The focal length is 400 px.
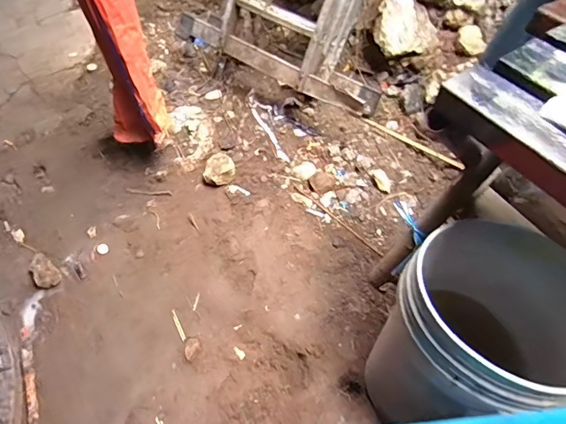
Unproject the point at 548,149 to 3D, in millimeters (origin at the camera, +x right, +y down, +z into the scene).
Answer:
(333, -78, 527)

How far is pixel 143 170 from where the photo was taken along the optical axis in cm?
122.5

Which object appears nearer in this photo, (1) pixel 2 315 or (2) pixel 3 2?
(1) pixel 2 315

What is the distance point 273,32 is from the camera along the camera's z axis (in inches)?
62.47

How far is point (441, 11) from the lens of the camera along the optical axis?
4.662 feet

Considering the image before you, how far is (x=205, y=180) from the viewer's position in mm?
1222

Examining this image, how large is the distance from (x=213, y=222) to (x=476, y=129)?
0.74 meters

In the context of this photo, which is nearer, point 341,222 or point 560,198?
point 560,198

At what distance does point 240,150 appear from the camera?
1.32 meters

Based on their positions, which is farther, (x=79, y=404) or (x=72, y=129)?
(x=72, y=129)

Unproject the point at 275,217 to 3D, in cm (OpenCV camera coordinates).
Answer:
(-2.5, 1.7, 111.2)

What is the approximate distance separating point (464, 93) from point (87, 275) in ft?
3.33

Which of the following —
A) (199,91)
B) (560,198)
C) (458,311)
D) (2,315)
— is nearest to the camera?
(560,198)

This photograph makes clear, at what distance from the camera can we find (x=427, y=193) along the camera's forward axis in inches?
48.96

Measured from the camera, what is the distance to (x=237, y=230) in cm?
109.8

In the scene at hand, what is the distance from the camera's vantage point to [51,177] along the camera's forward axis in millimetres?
1187

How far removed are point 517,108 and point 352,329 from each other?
0.62 metres

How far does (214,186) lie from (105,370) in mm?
590

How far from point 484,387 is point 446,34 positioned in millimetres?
1226

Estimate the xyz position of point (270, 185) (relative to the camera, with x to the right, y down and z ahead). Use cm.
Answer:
(-4.4, -7.9, 120.5)

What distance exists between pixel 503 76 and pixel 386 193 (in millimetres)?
644

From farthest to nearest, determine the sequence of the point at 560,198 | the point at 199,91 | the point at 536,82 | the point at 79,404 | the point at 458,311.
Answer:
the point at 199,91 > the point at 79,404 > the point at 458,311 > the point at 536,82 > the point at 560,198

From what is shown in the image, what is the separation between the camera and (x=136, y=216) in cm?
117.6
